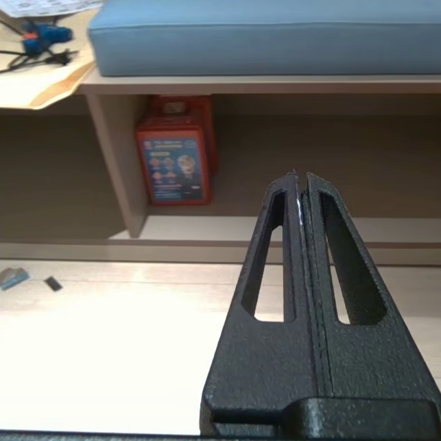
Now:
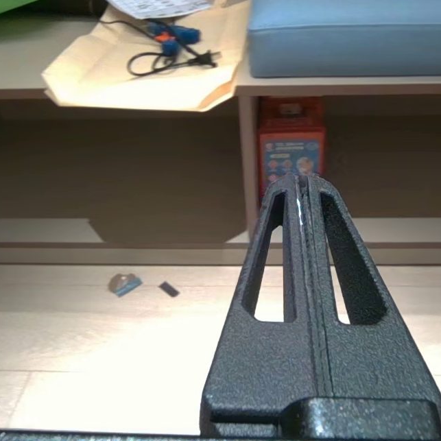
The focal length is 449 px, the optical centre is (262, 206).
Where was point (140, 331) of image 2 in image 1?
[14, 324]
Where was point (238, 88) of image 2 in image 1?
[81, 86]
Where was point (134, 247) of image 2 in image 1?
[19, 242]
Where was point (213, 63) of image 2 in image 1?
[67, 62]
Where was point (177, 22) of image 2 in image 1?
[60, 20]
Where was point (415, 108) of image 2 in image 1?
[329, 108]
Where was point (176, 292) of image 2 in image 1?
[59, 286]
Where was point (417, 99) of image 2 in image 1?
[329, 99]
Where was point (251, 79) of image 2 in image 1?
[99, 77]
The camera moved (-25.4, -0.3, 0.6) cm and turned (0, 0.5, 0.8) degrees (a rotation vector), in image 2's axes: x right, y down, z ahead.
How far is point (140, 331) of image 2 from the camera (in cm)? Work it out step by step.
Match in image 1: (14, 324)
Lens distortion: small
Corrected for the turn = (14, 324) rotated by (0, -0.5, -0.8) degrees = (11, 328)
Shift in x = 11 - 140 = -129 px
Pixels from centre = 11 - 262 = -251 px
Depth = (focal length * move right - pixels from centre * move ahead) / shift = (449 * (-25.4) - (-251) * 0.6) / (-129) = (-11404.6 - (-150.6)) / (-129) = -11254 / (-129) = 87.2 cm
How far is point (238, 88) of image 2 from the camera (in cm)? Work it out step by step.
Match in image 1: (81, 86)
Lens distortion: small
Corrected for the turn = (81, 86) rotated by (0, -0.5, -0.8) degrees = (75, 88)
Shift in x = 75 - 238 = -163 px
Pixels from centre = 75 - 262 = -187 px
Depth = (focal length * move right - pixels from centre * move ahead) / shift = (449 * (-25.4) - (-187) * 0.6) / (-163) = (-11404.6 - (-112.2)) / (-163) = -11292.4 / (-163) = 69.3 cm
